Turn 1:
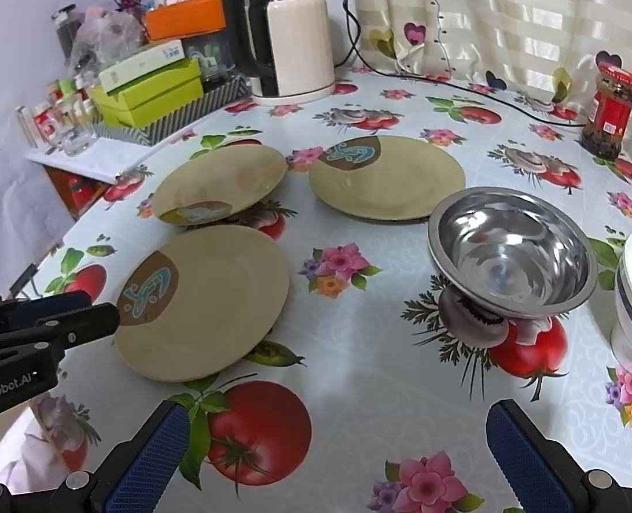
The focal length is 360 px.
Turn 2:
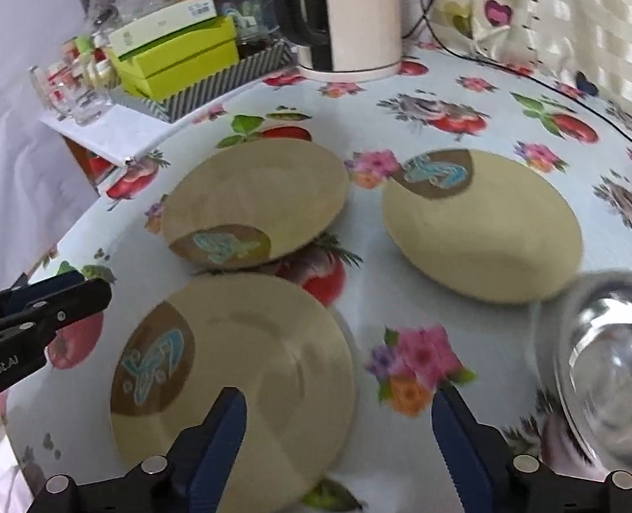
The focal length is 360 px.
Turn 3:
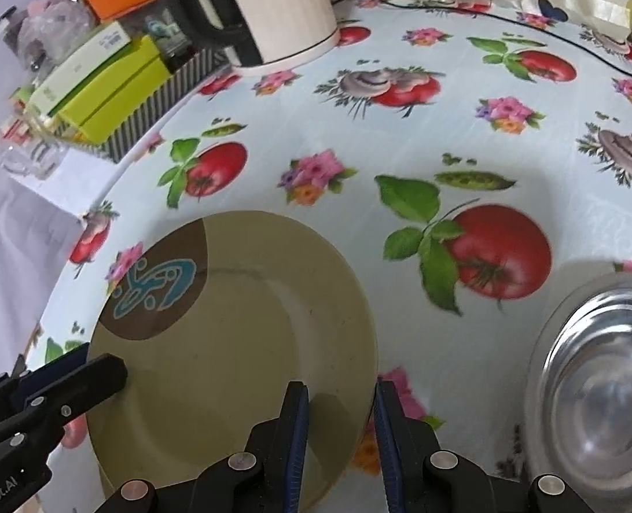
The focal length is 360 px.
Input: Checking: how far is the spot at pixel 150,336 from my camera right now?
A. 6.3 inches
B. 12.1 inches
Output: A. 6.3 inches
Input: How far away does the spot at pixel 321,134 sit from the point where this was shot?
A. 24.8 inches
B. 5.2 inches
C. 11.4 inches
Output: C. 11.4 inches
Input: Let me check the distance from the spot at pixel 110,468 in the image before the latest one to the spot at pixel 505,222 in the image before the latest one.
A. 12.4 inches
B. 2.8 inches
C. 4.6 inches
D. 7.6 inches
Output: A. 12.4 inches
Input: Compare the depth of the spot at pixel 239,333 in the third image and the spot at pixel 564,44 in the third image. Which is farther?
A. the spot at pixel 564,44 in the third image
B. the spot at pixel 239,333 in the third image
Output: A. the spot at pixel 564,44 in the third image
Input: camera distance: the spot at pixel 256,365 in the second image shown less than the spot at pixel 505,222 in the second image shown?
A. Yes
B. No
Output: A. Yes
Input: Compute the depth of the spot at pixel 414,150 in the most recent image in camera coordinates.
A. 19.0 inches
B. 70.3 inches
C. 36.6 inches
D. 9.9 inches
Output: D. 9.9 inches
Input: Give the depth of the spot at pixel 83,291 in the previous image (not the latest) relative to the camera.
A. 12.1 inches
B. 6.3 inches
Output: B. 6.3 inches
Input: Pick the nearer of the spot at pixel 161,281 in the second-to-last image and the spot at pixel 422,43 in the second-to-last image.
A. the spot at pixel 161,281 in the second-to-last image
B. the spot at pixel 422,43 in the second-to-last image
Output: A. the spot at pixel 161,281 in the second-to-last image
